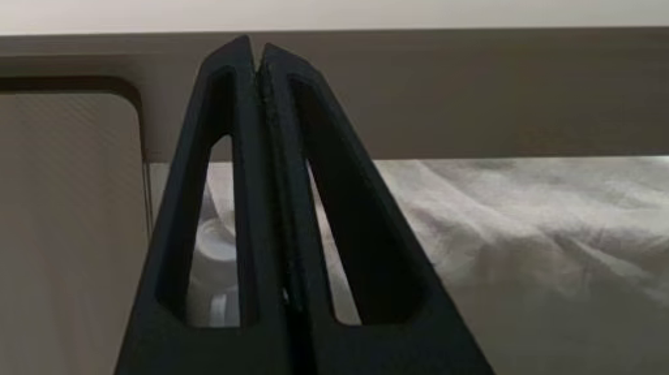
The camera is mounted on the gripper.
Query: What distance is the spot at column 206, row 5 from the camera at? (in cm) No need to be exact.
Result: Around 47cm.
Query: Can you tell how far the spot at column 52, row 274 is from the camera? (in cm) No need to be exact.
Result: It's about 57cm away.
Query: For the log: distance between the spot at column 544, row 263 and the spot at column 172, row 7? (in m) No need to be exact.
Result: ~0.48m
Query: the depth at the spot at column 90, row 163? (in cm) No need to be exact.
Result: 50cm or so.
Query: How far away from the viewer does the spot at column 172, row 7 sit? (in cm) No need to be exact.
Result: Roughly 46cm from the viewpoint.
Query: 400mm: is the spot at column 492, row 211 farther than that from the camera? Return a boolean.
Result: True
